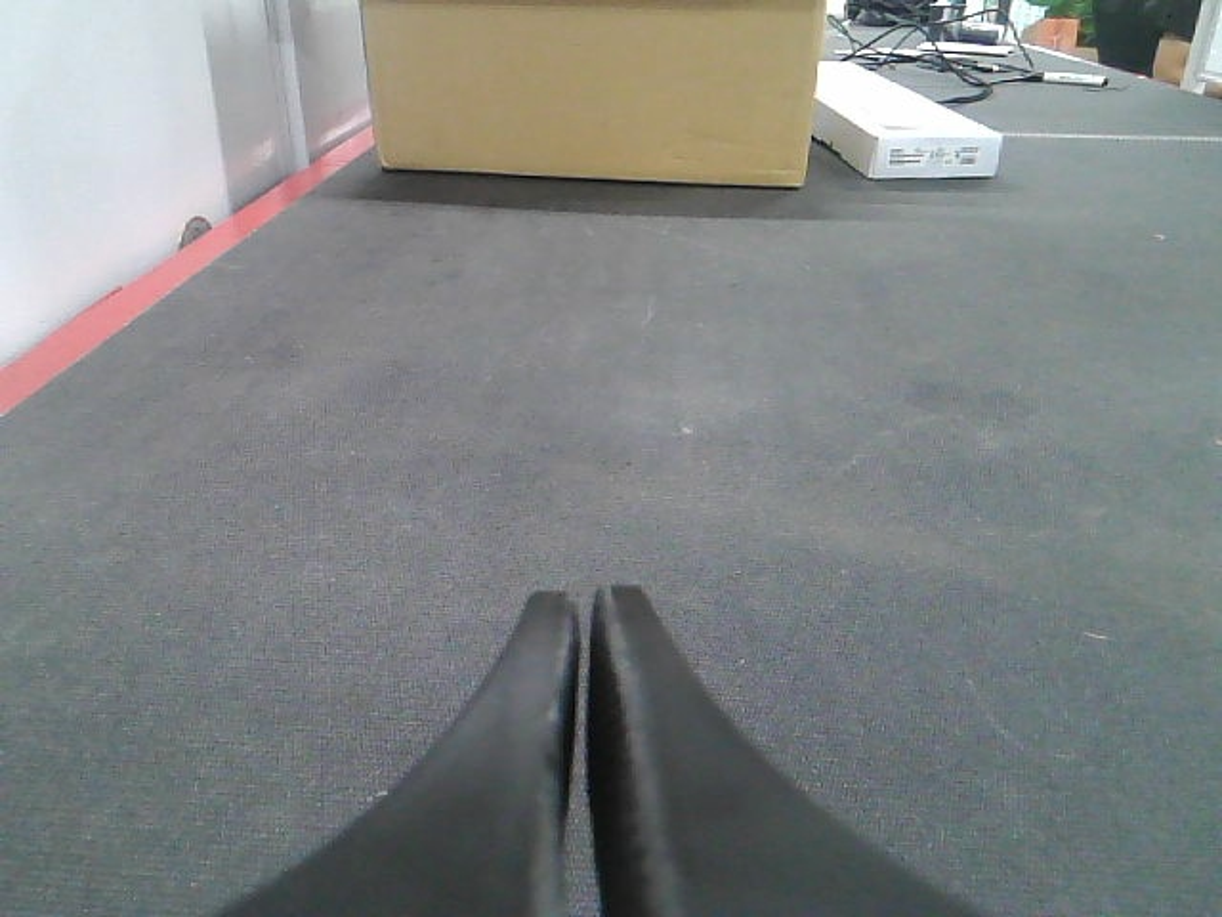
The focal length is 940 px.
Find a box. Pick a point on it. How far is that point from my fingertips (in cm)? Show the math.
Where the fingertips would meet: at (591, 650), depth ≈ 12.0 cm
Box: at (594, 86), depth ≈ 96.1 cm
Forward = object depth - fingertip depth = 96.1 - 12.0 = 84.1 cm
Right of the fingertips ≈ 0.5 cm
Down from the fingertips ≈ -36.1 cm
Total distance = √(forward² + right² + down²) = √(84.1² + 0.5² + (-36.1)²) = 91.5 cm
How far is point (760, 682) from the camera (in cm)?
34.0
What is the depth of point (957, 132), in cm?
103.1
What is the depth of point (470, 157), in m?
1.011
